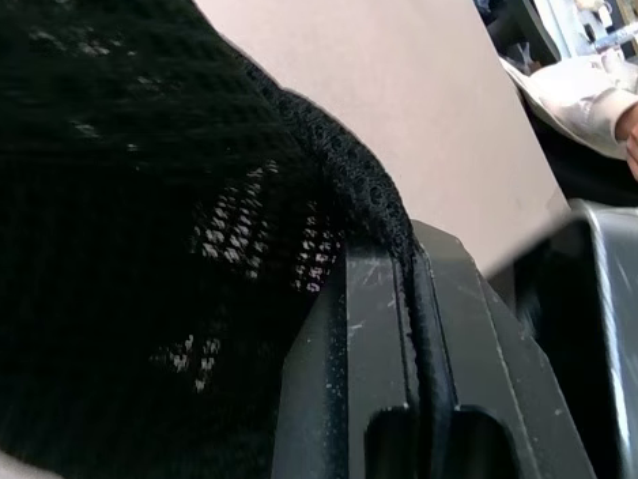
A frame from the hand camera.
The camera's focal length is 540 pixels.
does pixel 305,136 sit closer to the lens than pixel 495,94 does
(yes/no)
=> yes
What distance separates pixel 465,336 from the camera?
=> 2.6 in
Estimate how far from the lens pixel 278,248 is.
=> 4.4 in
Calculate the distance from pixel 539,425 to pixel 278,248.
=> 2.6 in
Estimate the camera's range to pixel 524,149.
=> 23.1 in
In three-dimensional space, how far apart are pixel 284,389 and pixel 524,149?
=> 23.1 in
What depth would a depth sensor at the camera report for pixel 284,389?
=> 2.5 in
